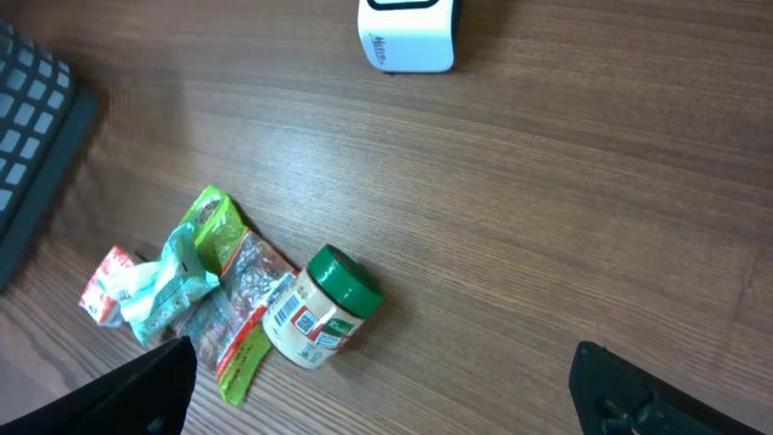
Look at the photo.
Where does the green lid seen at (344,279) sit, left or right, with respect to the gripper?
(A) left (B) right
A
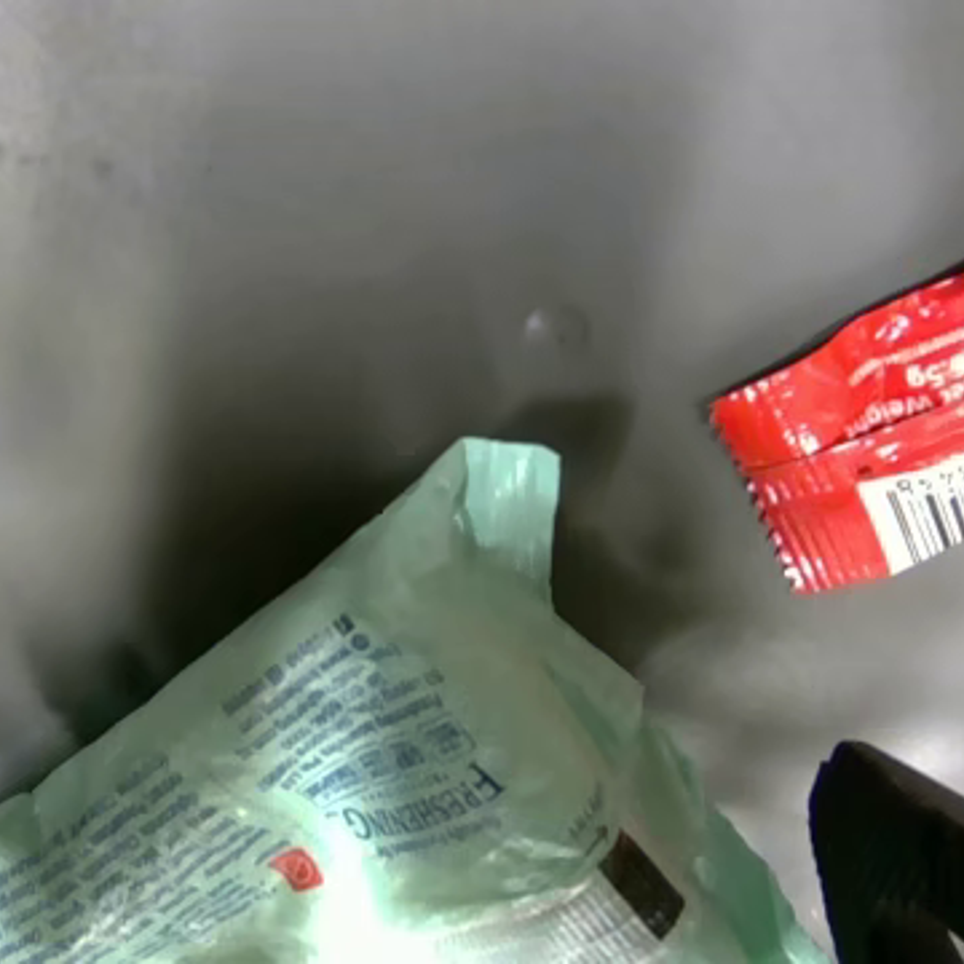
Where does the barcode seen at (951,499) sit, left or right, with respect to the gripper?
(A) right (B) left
A
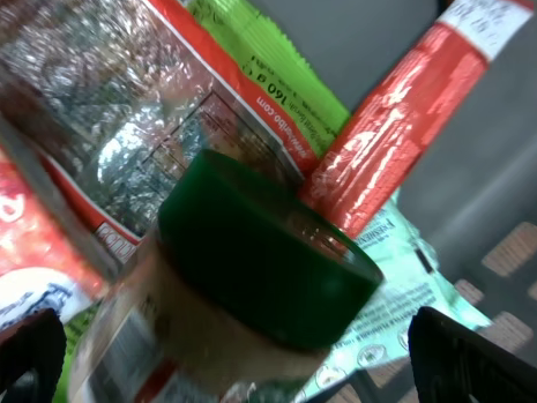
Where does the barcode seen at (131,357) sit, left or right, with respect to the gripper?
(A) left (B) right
A
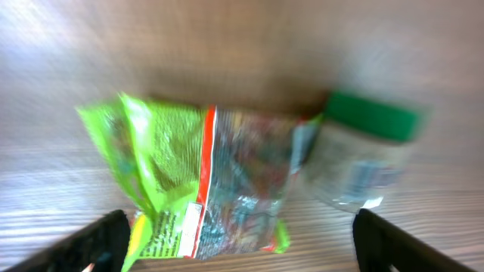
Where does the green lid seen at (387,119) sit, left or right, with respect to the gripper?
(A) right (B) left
A
